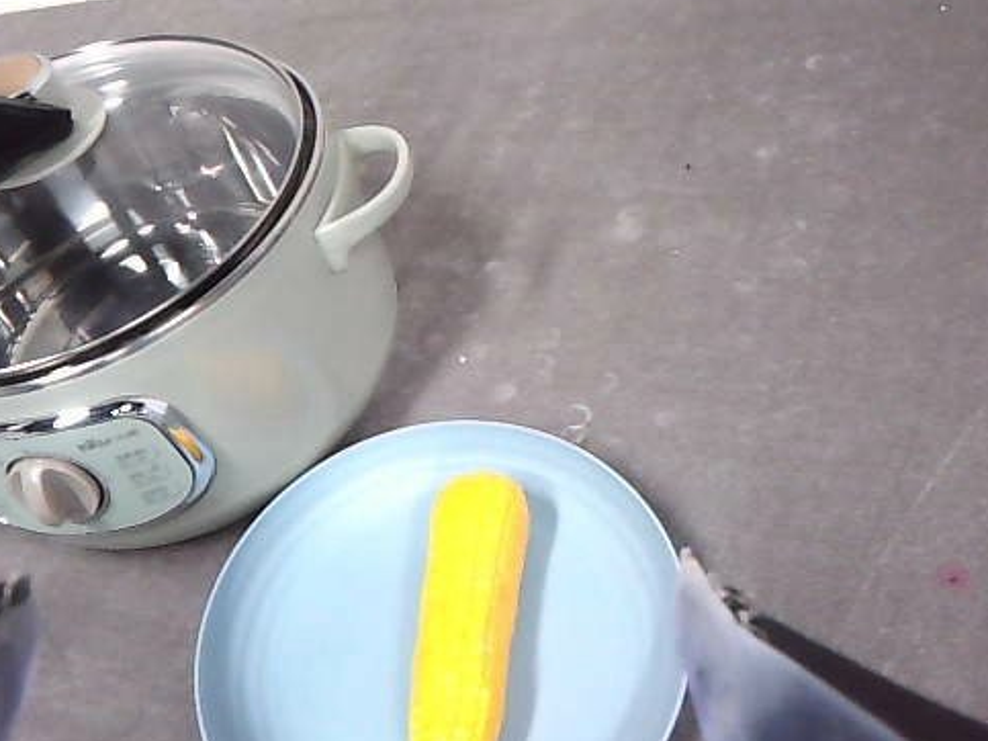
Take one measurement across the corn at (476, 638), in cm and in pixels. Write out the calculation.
Real span ~ 3.5 cm
Endpoints: (418, 632), (510, 643)
Apparent span = sqrt((510 - 418)**2 + (643 - 632)**2) = 93 px
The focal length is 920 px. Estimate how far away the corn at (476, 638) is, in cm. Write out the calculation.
Distance = focal length * real span / apparent span = 920 * 3.5 / 93 = 34.6 cm
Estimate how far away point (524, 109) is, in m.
0.599
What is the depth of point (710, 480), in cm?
39.4
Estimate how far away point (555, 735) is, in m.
0.344
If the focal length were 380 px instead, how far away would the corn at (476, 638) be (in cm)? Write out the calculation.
Distance = focal length * real span / apparent span = 380 * 3.5 / 93 = 14.3 cm
